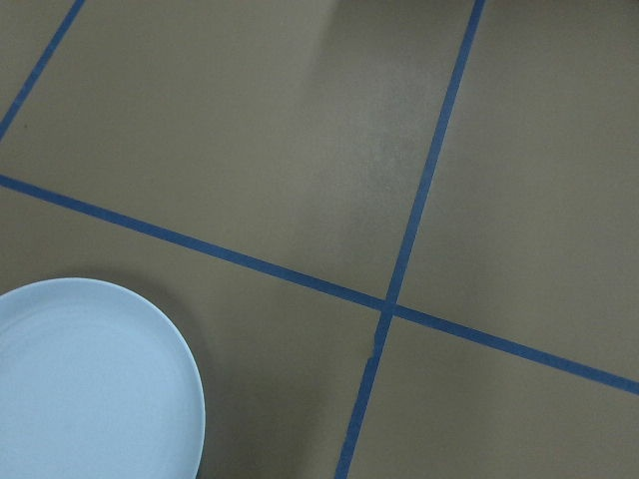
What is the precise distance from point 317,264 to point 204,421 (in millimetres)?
155

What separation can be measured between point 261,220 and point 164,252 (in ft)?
0.295

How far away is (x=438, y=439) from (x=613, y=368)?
163mm

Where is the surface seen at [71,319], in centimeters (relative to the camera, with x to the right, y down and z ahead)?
(-20.7, 6.8, 38.4)

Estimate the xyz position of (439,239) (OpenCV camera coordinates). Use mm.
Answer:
(108, 1, 418)

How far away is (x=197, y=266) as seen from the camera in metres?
0.407

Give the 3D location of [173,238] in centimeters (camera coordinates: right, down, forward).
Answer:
(-13.2, 0.0, 41.3)

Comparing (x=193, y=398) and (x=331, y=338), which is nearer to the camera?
(x=193, y=398)

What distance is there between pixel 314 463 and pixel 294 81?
13.74 inches

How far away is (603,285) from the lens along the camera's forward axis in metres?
0.409

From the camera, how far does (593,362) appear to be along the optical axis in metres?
0.391

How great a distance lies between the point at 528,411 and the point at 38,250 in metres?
0.441

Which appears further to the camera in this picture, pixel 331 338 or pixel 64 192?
pixel 64 192

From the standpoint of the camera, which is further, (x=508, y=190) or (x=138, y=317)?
(x=508, y=190)

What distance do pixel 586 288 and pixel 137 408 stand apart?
394mm

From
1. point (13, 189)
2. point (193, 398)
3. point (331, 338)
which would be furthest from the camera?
point (13, 189)

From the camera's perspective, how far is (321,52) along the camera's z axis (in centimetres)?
47.1

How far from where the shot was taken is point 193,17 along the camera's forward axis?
48.0 centimetres

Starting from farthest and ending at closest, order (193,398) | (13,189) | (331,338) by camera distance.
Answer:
(13,189)
(331,338)
(193,398)

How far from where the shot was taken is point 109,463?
1.171ft

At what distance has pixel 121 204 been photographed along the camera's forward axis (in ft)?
1.381

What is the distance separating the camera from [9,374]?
37.2cm

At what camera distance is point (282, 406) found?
376 millimetres
